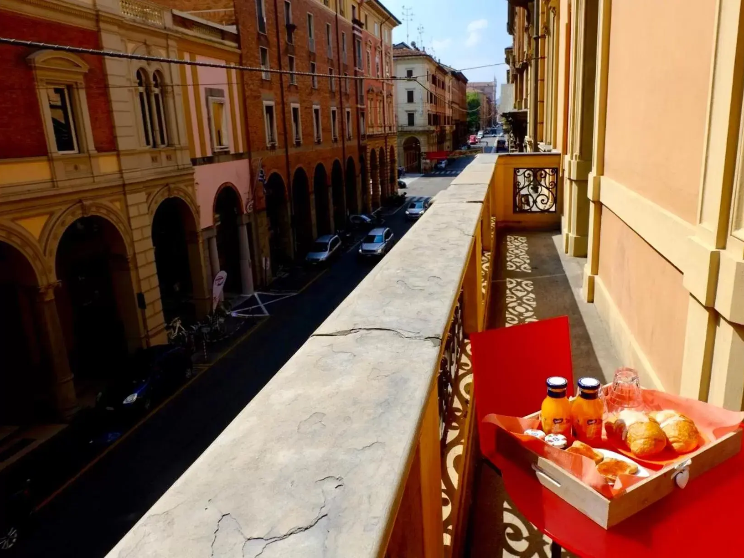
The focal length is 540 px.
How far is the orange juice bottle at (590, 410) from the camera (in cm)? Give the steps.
Opposite edges: (587, 377), (587, 443)
Physical span ≈ 26.7 cm
Apparent span = 443 − 377 = 66 px
Depth = focal length × physical span ÷ apparent span = 540 × 26.7 ÷ 66 = 218.5 cm
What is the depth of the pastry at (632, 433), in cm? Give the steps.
Opposite edges: (608, 413), (663, 450)
Physical span ≈ 25.1 cm
Apparent span = √((663 − 608)² + (450 − 413)²) = 66 px
Depth = focal length × physical span ÷ apparent span = 540 × 25.1 ÷ 66 = 205.4 cm
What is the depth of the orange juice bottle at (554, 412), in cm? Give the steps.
Opposite edges: (554, 376), (556, 434)
Physical span ≈ 22.9 cm
Apparent span = √((556 − 554)² + (434 − 376)²) = 58 px
Depth = focal length × physical span ÷ apparent span = 540 × 22.9 ÷ 58 = 213.2 cm
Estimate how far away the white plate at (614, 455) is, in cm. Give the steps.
Opposite edges: (596, 448), (649, 476)
Physical span ≈ 22.0 cm
Apparent span = √((649 − 596)² + (476 − 448)²) = 60 px
Depth = focal length × physical span ÷ apparent span = 540 × 22.0 ÷ 60 = 198.0 cm
